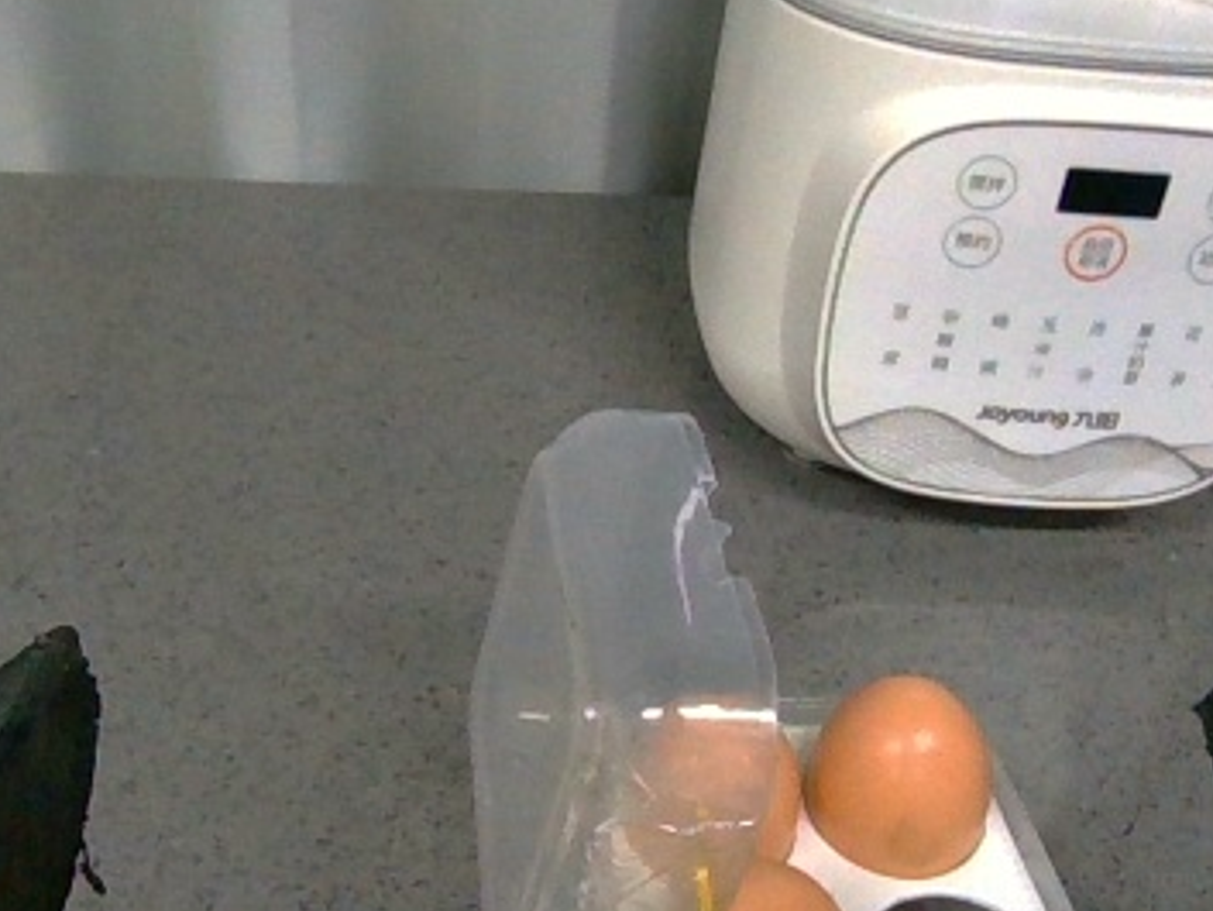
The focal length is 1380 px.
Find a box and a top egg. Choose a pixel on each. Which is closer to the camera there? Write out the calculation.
Box: at (627, 637), depth ≈ 22.4 cm
Top egg: at (902, 751), depth ≈ 31.1 cm
Depths: 22.4 < 31.1
Closer to the camera: box
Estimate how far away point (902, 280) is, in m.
0.41
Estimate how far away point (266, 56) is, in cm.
65.0
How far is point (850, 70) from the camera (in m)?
0.40
